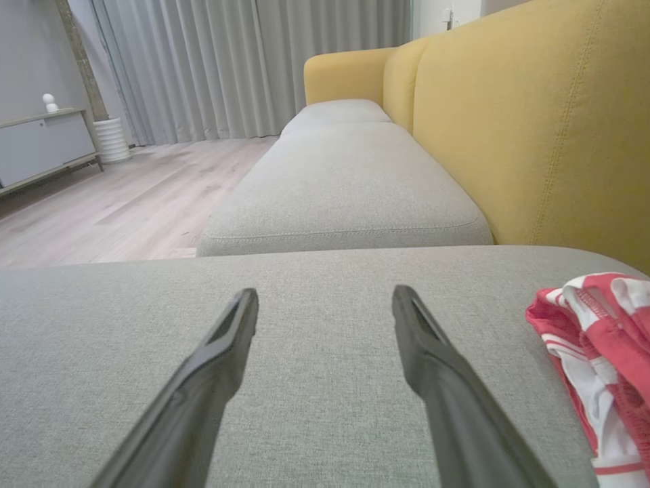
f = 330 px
Question: What's the range from the camera to point <155, 192>? (in m)
Answer: Approx. 2.12 metres.

Question: What's the range from the camera to point <81, 123>? (in m)
Answer: Approx. 2.61 metres.

Question: What's the range from the camera to point <418, 71>? (in m)
Answer: Approx. 1.43 metres.

Question: What's the range from the camera to point <233, 425>? (in m)
Answer: Approx. 0.21 metres.

